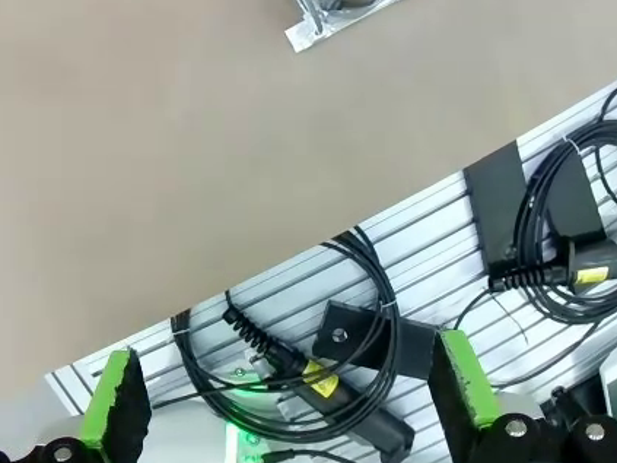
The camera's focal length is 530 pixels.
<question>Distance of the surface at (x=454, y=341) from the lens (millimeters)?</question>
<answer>Looks like 132 mm.</answer>
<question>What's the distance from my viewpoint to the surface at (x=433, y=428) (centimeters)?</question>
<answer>It's 59.1 cm away.</answer>
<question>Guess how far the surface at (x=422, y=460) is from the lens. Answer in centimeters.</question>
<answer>It's about 60.3 cm away.</answer>
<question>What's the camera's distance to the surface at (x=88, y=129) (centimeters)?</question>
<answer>It's roughly 34.6 cm from the lens.</answer>
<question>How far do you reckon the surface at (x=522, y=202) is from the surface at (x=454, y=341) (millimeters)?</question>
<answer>431 mm or so.</answer>
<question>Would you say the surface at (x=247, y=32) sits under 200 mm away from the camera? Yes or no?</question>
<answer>no</answer>
